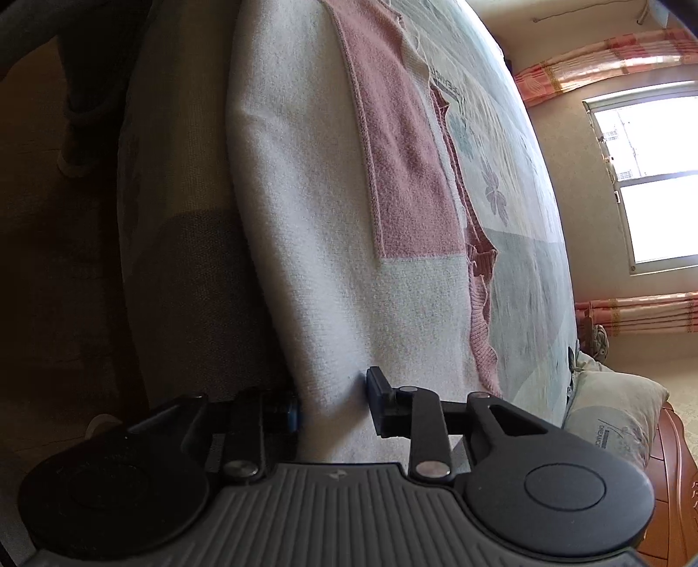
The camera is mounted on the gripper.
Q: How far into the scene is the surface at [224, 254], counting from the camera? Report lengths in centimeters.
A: Estimated at 12.1 cm.
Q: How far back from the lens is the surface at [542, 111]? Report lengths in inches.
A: Somewhere near 74.9 in.
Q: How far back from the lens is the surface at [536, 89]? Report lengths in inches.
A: 69.0 in.
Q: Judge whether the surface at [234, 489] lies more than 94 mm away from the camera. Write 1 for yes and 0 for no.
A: 0
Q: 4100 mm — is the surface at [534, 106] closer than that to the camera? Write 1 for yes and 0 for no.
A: 1
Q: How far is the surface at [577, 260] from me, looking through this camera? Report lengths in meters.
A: That's 1.971 m.
